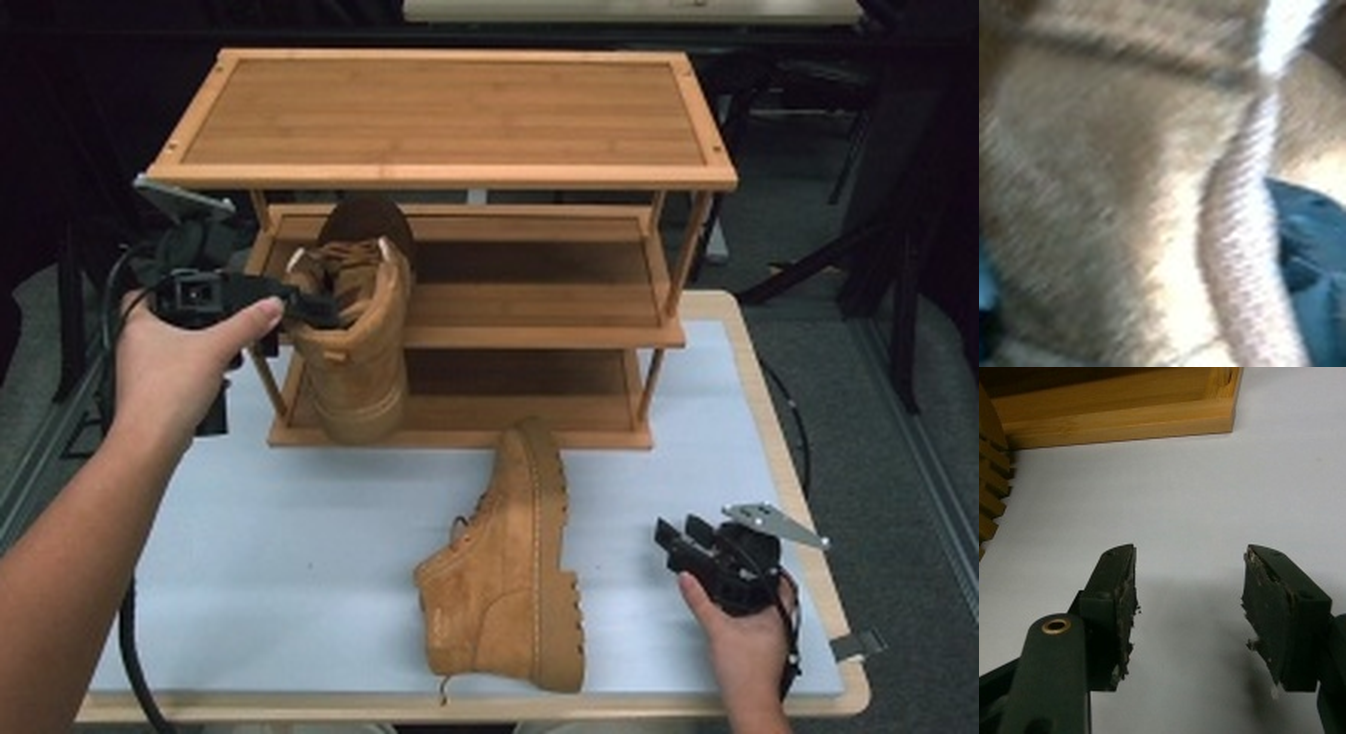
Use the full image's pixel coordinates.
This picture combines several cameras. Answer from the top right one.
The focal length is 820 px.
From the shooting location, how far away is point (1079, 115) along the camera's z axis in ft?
0.264

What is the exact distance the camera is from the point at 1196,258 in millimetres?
78

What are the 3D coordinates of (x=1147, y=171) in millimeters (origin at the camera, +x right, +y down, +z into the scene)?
(-2, -1, 77)

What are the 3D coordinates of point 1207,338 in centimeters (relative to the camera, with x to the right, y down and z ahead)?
(0.4, 1.5, 7.8)

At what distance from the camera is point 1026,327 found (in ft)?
0.278

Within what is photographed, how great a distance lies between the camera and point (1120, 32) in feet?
0.257

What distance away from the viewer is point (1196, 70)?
75 mm

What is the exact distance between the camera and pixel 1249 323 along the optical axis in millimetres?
79

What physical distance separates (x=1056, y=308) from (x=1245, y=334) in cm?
1.9

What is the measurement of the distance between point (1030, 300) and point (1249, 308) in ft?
0.074

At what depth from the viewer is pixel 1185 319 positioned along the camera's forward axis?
0.077 m

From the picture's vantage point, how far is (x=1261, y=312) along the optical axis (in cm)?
7.9
